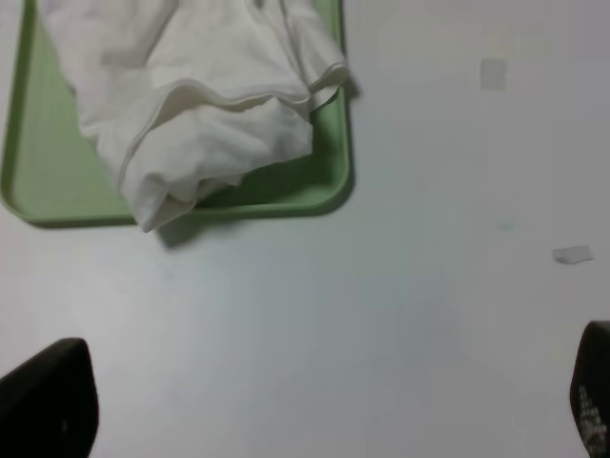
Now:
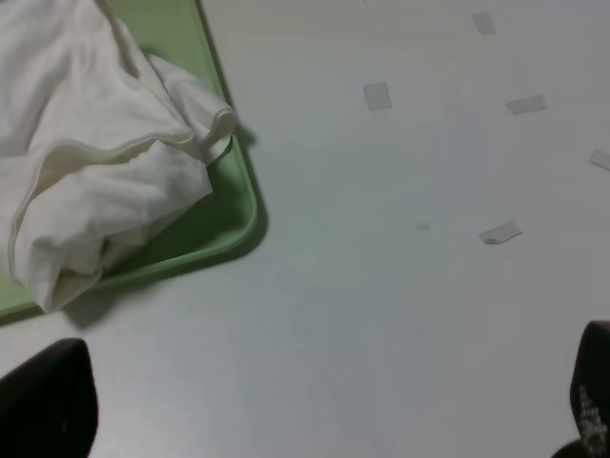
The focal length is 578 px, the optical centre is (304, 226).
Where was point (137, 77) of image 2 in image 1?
[262, 7]
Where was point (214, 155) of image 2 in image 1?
[318, 102]
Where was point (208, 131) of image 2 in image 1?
[317, 77]
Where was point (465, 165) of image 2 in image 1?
[560, 175]
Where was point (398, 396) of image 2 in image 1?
[436, 383]
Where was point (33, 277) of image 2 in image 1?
[140, 201]
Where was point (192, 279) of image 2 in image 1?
[274, 225]
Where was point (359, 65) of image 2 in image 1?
[484, 32]
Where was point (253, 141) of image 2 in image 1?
[357, 94]
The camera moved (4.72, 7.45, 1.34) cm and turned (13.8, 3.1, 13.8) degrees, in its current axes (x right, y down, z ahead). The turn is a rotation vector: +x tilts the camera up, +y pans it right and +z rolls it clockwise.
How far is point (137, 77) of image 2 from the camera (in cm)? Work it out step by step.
In image 1: (262, 7)
Lens distortion: small
Corrected for the turn = (262, 7) rotated by (-13.8, -3.1, -13.8) degrees = (201, 172)
Disparity in y = 172 − 77 = 95 px
Pixels from centre = 172 − 226 = -54 px
Depth = (focal length × move down − pixels from centre × move ahead) / disparity = (578 × 7.45 − (-54) × 1.34) / 95 = (4306.1 − (-72.36)) / 95 = 4378.46 / 95 = 46.1 cm
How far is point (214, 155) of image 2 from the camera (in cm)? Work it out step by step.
In image 1: (318, 102)
Lens distortion: small
Corrected for the turn = (318, 102) rotated by (-13.8, -3.1, -13.8) degrees = (274, 246)
Disparity in y = 246 − 155 = 91 px
Pixels from centre = 246 − 226 = 20 px
Depth = (focal length × move down − pixels from centre × move ahead) / disparity = (578 × 7.45 − 20 × 1.34) / 91 = (4306.1 − 26.8) / 91 = 4279.3 / 91 = 47.0 cm
